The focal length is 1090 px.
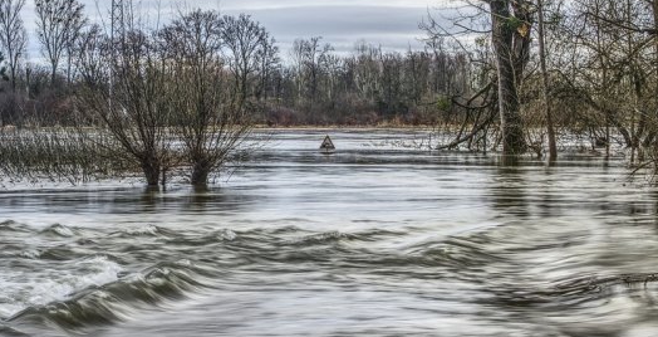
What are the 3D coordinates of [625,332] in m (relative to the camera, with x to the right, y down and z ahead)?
(2.32, 1.28, 8.60)

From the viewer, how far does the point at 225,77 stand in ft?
72.5

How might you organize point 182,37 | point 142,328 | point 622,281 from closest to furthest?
point 142,328
point 622,281
point 182,37

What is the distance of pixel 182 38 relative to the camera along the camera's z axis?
21353 mm

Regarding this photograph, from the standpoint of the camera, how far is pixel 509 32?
3706 cm

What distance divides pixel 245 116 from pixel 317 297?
41.7 ft

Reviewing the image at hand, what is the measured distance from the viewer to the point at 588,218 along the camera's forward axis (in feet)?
56.6

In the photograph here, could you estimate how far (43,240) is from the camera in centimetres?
1453

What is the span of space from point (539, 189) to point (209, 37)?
7.62m

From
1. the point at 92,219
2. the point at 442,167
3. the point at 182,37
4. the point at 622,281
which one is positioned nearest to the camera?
the point at 622,281

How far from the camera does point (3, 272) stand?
12003mm

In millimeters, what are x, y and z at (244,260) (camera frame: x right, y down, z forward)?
(-1036, 1127, 13315)

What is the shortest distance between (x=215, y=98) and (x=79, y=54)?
9.33 ft

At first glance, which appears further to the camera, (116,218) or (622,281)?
(116,218)

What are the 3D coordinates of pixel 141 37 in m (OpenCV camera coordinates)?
(-3.65, -2.55, 21.11)

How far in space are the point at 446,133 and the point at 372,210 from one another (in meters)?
27.5

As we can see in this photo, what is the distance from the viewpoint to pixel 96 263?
12585 mm

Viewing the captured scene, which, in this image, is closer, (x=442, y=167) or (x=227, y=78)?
(x=227, y=78)

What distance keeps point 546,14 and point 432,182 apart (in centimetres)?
776

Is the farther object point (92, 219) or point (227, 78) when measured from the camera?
point (227, 78)

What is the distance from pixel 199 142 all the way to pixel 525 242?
1030 centimetres

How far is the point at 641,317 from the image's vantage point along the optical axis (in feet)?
30.1

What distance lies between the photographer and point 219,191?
75.4 ft
